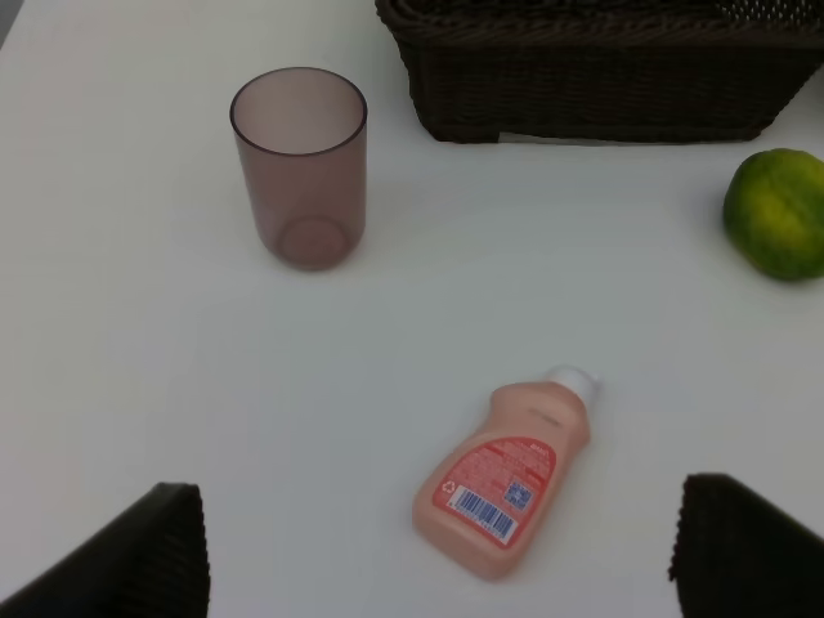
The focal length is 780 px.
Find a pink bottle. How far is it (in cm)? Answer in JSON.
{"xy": [482, 505], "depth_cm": 35.4}
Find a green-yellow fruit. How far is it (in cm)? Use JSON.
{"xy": [774, 202], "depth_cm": 45.0}
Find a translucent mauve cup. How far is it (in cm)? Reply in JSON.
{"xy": [299, 119], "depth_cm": 43.8}
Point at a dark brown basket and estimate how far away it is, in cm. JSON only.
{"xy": [671, 71], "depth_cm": 47.3}
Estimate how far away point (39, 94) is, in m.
0.536
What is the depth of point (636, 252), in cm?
48.5
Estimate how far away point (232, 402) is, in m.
0.412
